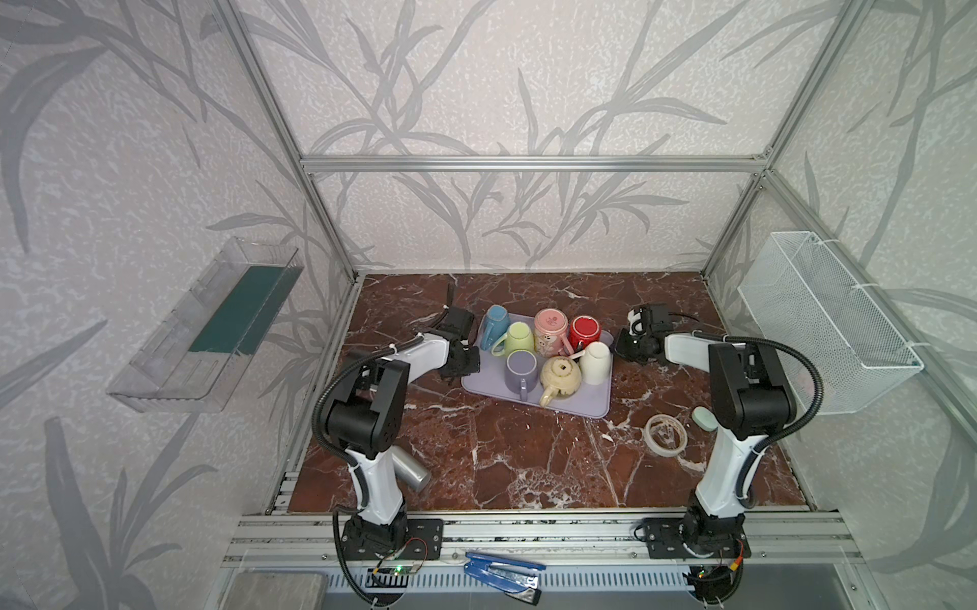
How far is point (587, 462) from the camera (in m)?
0.856
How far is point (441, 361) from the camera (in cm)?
71.2
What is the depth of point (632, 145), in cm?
95.9
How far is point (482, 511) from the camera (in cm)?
79.3
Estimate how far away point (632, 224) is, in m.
1.154
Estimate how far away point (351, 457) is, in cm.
54.3
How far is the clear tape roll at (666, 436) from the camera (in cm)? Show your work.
True size ≈ 10.2 cm
Endpoints: (666, 414), (666, 457)
Apparent size = 457 - 414 = 43 px
Focal length ≈ 370 px
Depth = focal length · true size / apparent size = 370 · 10.2 / 43 = 87.8 cm
